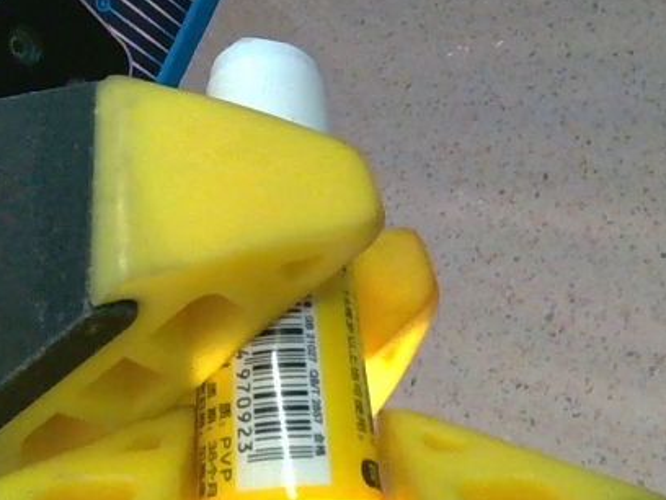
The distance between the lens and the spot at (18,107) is 3.4 inches.
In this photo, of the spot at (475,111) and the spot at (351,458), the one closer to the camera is the spot at (351,458).
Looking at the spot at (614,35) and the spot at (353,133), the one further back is the spot at (353,133).
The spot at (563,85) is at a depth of 15.5 inches.
